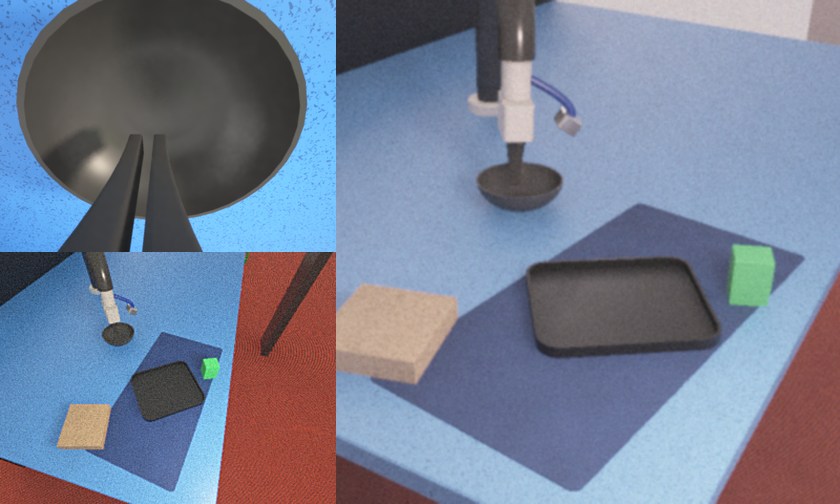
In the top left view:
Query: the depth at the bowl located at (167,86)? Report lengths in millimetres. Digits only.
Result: 124
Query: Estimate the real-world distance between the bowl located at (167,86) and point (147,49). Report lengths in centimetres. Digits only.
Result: 2.5
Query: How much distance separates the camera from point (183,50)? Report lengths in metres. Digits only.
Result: 0.110
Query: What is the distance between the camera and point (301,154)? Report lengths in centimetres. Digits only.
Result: 16.2
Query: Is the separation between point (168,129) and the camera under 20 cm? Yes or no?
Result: yes
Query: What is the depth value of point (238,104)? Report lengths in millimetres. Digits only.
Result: 124
